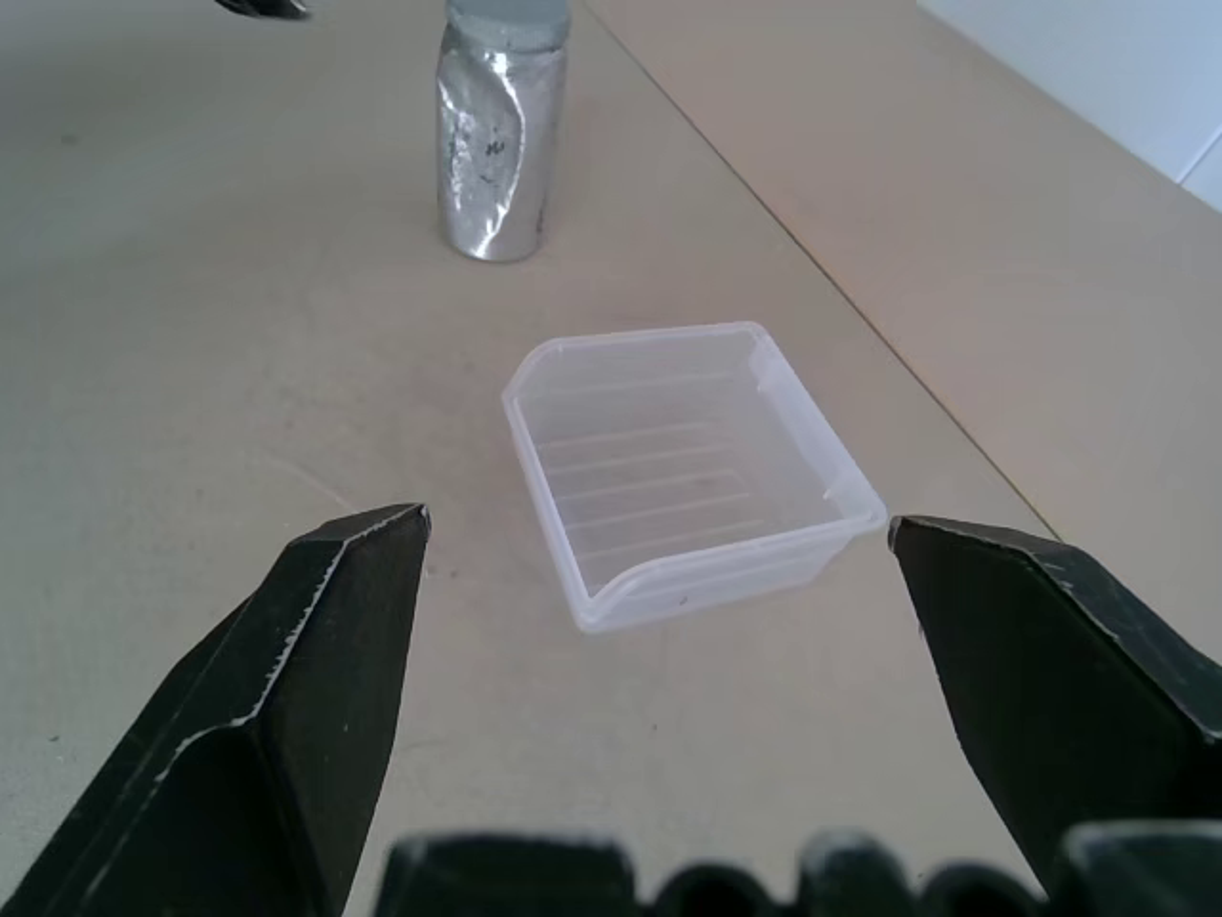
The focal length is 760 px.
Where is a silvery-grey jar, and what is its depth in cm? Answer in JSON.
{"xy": [503, 46], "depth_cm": 29.6}
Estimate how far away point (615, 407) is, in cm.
31.3
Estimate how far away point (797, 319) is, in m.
0.39
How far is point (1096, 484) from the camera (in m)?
0.35
